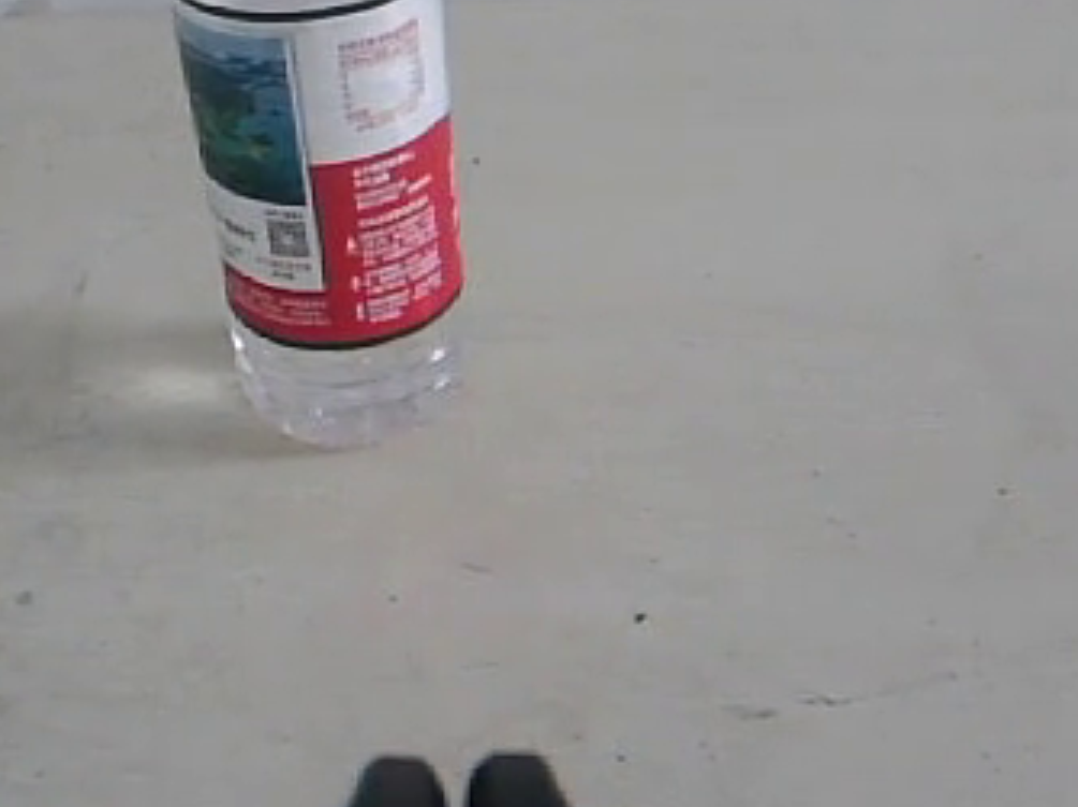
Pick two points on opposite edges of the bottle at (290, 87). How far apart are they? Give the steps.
Real span ≈ 6.0 cm
Opposite edges: (189, 97), (446, 72)
Span in pixels = sqrt((446 - 189)^2 + (97 - 72)^2) = 258 px
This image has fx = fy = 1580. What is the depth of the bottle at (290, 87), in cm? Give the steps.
Distance from the camera = focal length * real span / span in pixels = 1580 * 6.0 / 258 = 36.7 cm
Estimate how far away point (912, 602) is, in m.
0.363
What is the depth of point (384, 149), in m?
0.372
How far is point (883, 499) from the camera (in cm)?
39.2
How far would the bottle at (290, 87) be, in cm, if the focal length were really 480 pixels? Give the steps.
Distance from the camera = focal length * real span / span in pixels = 480 * 6.0 / 258 = 11.2 cm
